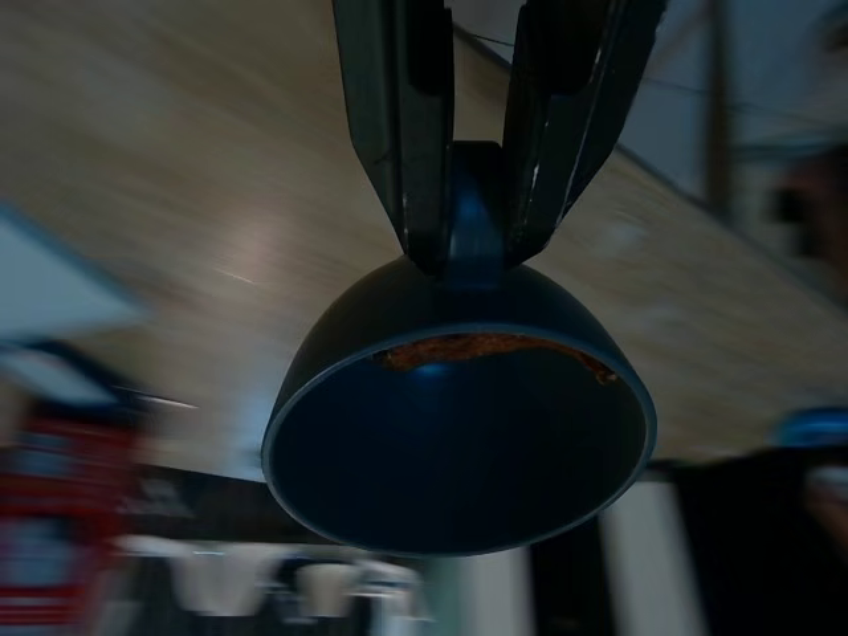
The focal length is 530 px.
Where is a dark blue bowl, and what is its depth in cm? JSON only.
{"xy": [486, 453], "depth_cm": 17.3}
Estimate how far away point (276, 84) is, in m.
0.23
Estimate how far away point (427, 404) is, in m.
0.18
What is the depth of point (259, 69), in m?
0.22
